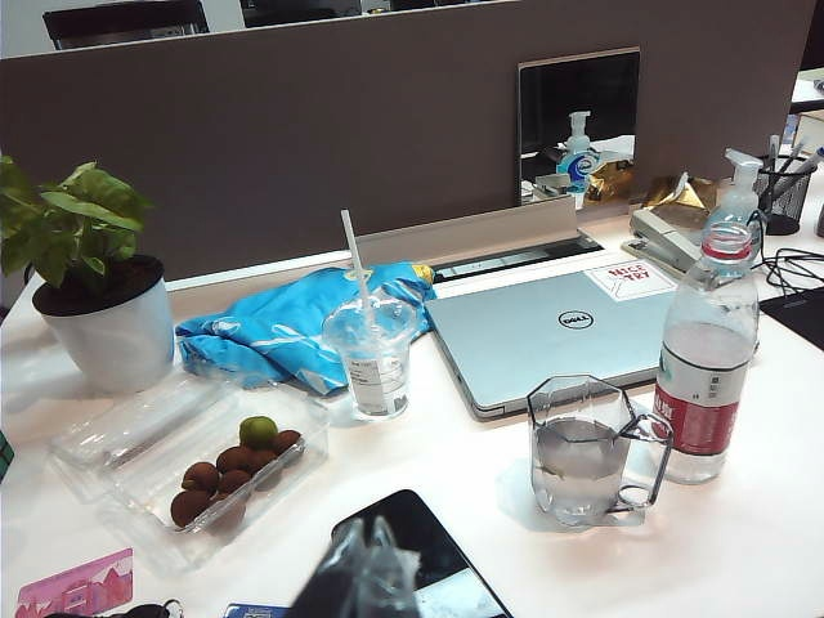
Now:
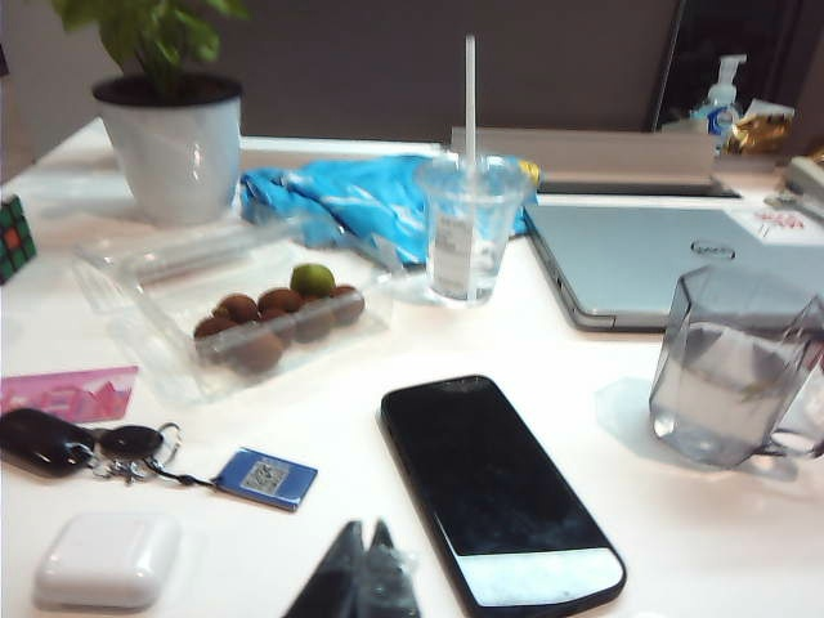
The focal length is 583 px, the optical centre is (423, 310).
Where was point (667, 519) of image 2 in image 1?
[553, 580]
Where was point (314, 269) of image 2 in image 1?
[258, 423]
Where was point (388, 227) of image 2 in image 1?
[312, 360]
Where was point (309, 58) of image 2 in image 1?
[214, 206]
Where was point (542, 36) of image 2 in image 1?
[411, 149]
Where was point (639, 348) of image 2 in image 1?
[526, 427]
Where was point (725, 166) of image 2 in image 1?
[588, 215]
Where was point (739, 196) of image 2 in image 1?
[600, 247]
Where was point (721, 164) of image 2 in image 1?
[585, 213]
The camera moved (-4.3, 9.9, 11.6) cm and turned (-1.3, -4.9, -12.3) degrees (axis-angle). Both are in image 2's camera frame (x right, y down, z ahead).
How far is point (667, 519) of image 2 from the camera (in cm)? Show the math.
Same point in image 1: (553, 580)
Lens distortion: small
Corrected for the turn = (553, 580) rotated by (1.3, 4.9, 12.3) degrees = (544, 596)
Disparity in x = 544 − 667 = -123 px
Pixels from centre = 544 − 423 = 121 px
Depth = (focal length × move right − pixels from centre × move ahead) ÷ disparity = (583 × (-4.3) − 121 × 11.6) ÷ (-123) = (-2506.9 − 1403.6) ÷ (-123) = -3910.5 ÷ (-123) = 31.8 cm
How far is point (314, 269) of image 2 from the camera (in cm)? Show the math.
Same point in image 1: (258, 423)
Lens distortion: small
Corrected for the turn = (258, 423) rotated by (1.3, 4.9, 12.3) degrees = (293, 376)
Disparity in y = 376 − 269 = 107 px
Pixels from centre = 376 − 310 = 66 px
Depth = (focal length × move down − pixels from centre × move ahead) ÷ disparity = (583 × 9.9 − 66 × 11.6) ÷ 107 = (5771.7 − 765.6) ÷ 107 = 5006.1 ÷ 107 = 46.8 cm
